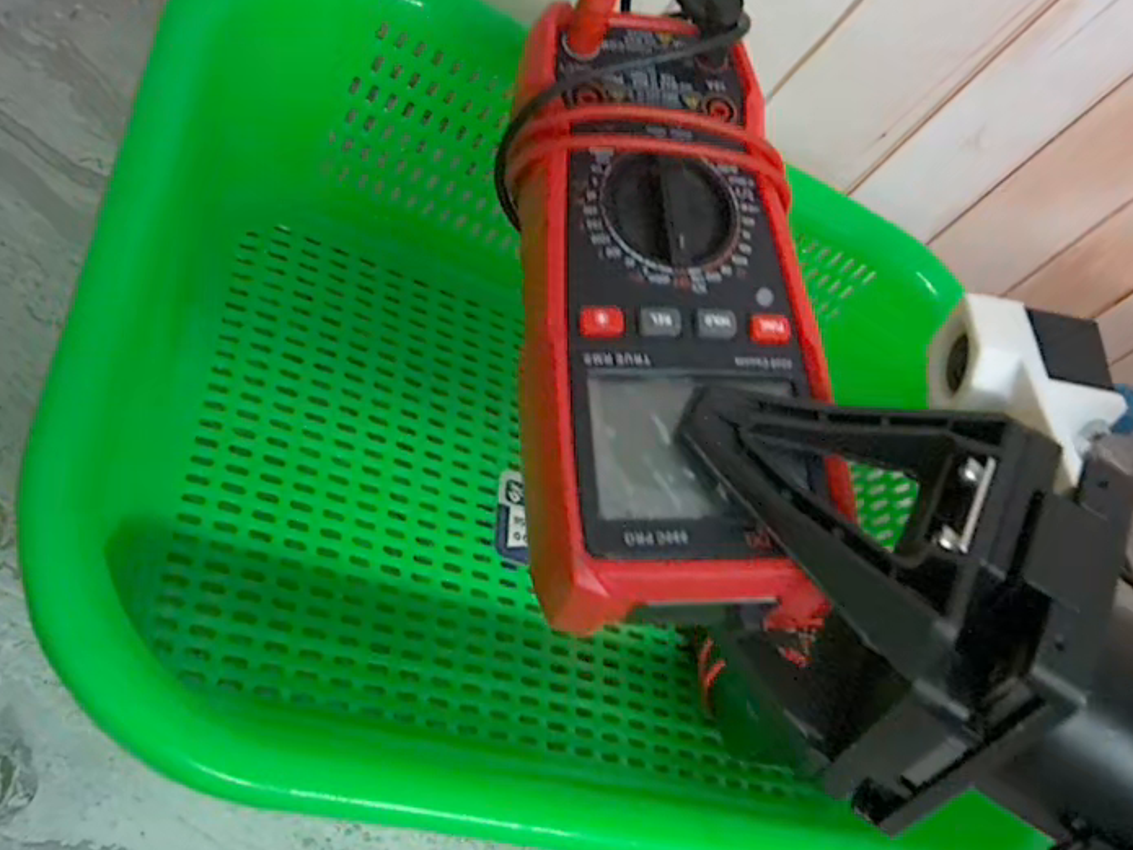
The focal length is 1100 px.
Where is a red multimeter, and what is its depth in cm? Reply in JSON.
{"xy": [648, 191], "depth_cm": 29.1}
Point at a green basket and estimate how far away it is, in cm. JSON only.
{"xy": [289, 625], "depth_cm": 35.6}
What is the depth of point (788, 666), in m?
0.25
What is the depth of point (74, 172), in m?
0.39
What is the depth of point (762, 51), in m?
0.50
